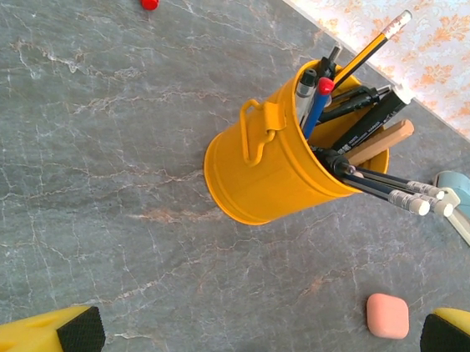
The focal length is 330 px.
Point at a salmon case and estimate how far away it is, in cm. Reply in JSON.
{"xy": [387, 315], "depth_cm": 34.4}
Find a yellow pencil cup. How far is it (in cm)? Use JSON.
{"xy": [270, 167], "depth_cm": 21.2}
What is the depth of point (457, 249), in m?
0.528
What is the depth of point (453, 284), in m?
0.490
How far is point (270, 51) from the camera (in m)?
0.370
